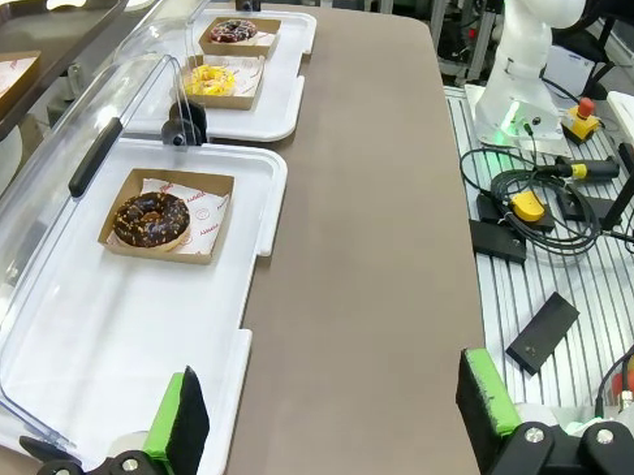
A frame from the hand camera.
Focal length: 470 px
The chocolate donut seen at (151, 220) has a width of 9 cm.
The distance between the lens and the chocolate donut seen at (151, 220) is 55 cm.
